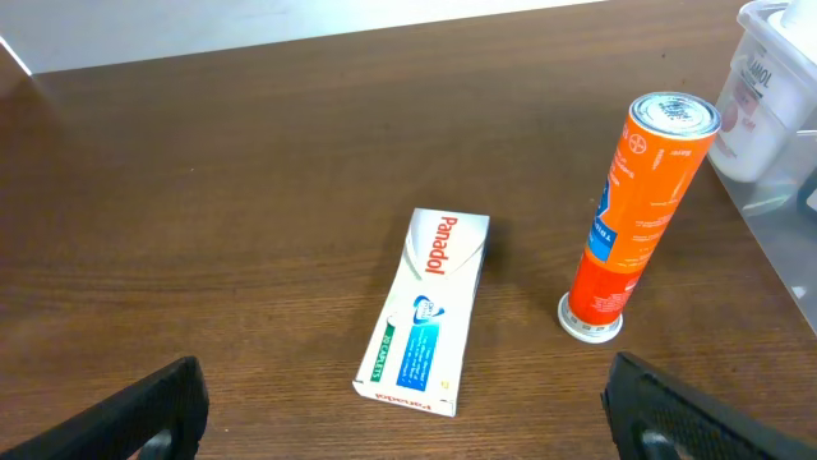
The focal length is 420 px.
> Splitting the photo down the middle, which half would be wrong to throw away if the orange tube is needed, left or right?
right
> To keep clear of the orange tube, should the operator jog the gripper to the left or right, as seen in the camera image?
left
